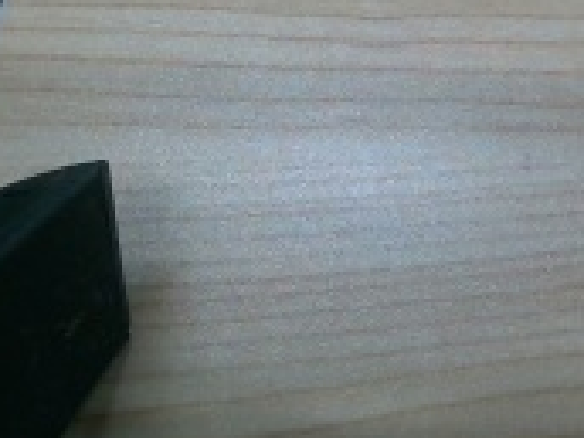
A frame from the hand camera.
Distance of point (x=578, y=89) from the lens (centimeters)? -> It's about 10.9 cm away.
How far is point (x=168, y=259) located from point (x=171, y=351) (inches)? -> Roughly 0.5 in.
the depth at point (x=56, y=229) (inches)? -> 3.1 in from the camera.
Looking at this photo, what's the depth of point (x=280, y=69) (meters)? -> 0.118 m, roughly.
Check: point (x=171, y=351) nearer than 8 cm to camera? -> no
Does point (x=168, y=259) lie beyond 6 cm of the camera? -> yes
